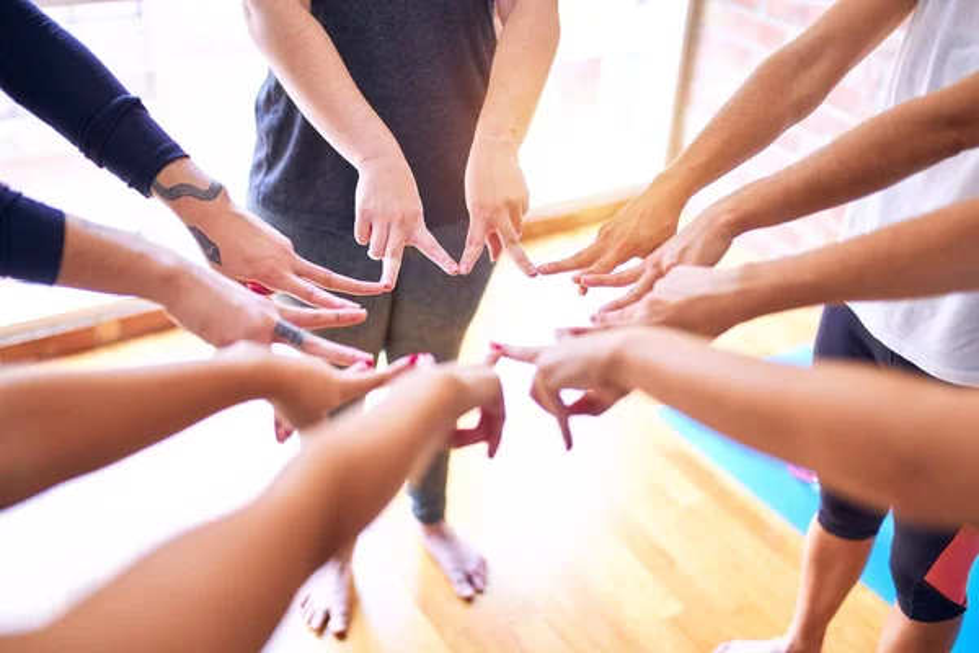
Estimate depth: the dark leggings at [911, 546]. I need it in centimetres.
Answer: 188.9
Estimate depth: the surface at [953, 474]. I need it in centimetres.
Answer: 130.8
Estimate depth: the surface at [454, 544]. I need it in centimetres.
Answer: 250.3
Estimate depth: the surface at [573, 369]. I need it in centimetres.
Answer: 171.2
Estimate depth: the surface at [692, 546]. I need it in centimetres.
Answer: 256.6
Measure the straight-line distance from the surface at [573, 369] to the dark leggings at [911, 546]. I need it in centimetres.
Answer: 60.3
